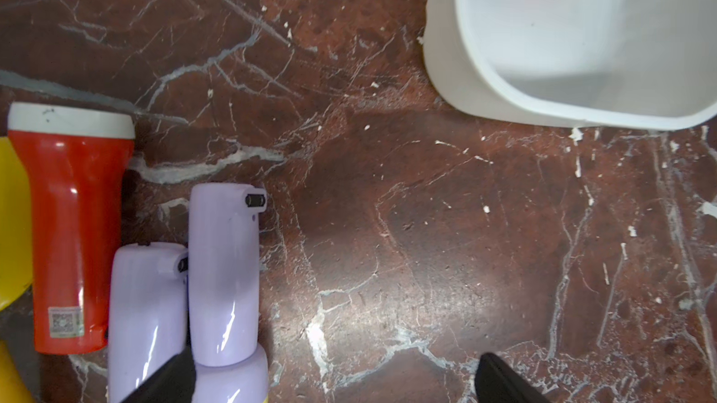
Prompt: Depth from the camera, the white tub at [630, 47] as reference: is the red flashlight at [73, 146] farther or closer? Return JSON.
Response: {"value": "closer"}

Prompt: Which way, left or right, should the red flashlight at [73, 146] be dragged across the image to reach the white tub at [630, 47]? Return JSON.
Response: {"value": "right"}

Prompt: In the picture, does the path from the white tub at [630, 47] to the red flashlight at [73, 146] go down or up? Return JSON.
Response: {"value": "down"}

